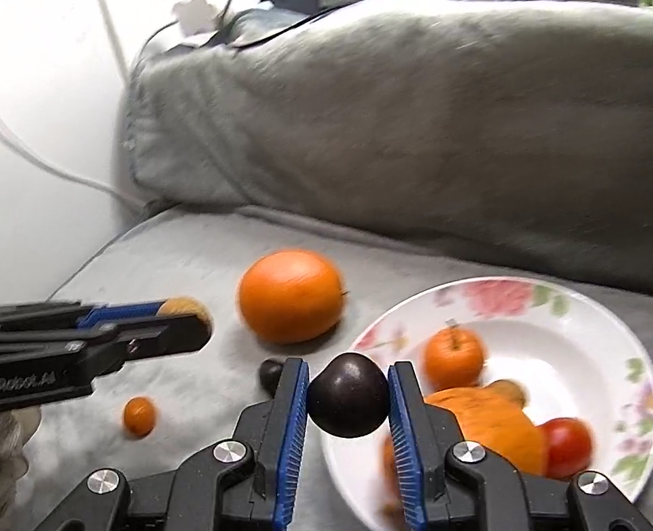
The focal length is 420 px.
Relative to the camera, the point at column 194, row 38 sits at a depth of 48.2 cm.
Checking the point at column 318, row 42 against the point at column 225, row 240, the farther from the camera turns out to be the point at column 225, row 240.
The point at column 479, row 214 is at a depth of 29.7 cm.
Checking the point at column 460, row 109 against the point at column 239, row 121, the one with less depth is the point at column 460, row 109.
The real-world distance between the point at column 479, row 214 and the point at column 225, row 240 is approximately 26.9 cm.
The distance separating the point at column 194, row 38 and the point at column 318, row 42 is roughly 28.8 cm.
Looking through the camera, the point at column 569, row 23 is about 18.7 cm away.
